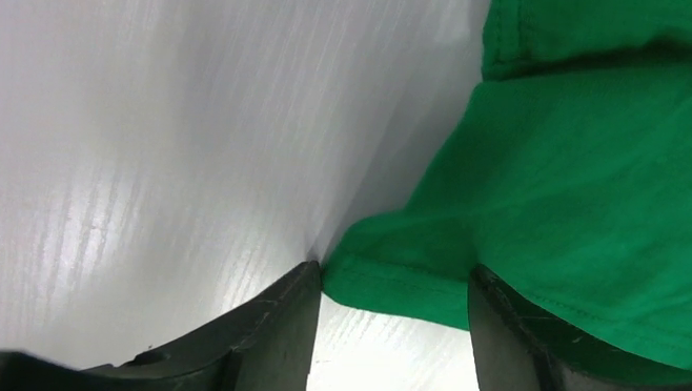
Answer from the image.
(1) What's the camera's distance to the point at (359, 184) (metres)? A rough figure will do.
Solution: About 0.13 metres.
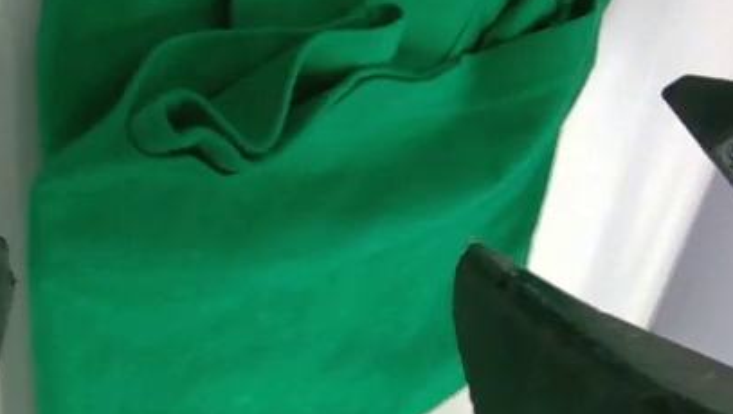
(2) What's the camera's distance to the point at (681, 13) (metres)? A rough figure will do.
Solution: About 0.45 metres.
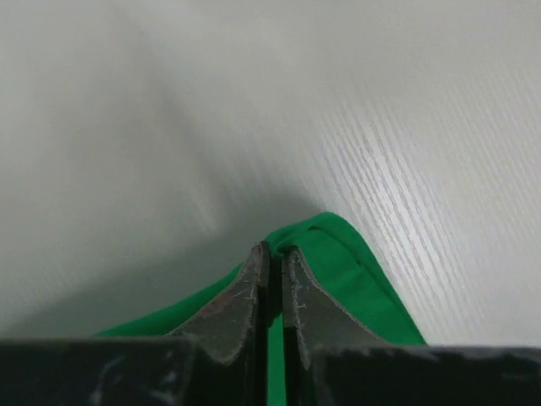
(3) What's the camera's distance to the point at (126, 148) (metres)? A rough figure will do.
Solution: About 0.23 metres.
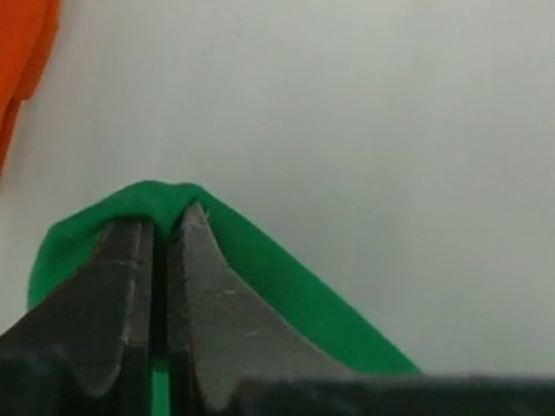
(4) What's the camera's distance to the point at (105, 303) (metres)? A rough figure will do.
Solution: About 0.09 metres.
